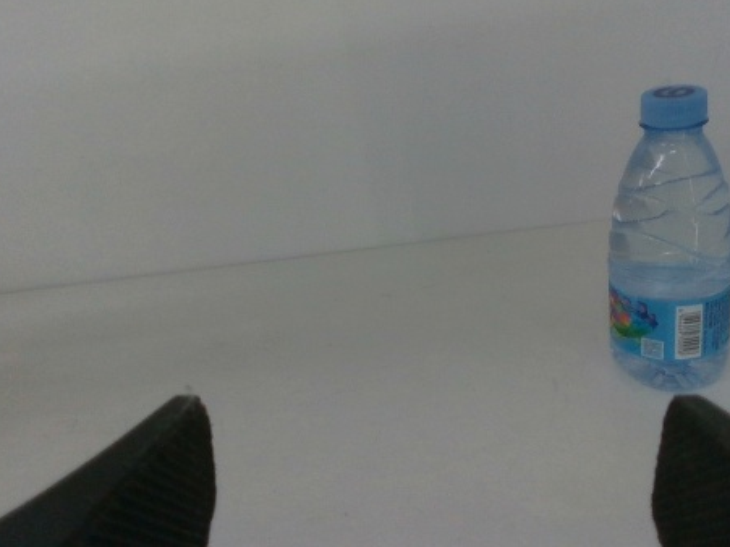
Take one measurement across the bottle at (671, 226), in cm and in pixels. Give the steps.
Physical size ≈ 16.4 cm
Opposite edges: (671, 86), (671, 389)
Size in the image = 389 - 86 = 303 px
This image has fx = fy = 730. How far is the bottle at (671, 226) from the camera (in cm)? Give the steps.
Distance from the camera = focal length * physical size / size in the image = 730 * 16.4 / 303 = 39.5 cm
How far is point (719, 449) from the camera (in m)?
0.097
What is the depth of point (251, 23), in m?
0.581
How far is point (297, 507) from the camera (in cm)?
37.1
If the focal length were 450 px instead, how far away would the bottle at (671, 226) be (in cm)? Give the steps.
Distance from the camera = focal length * physical size / size in the image = 450 * 16.4 / 303 = 24.4 cm
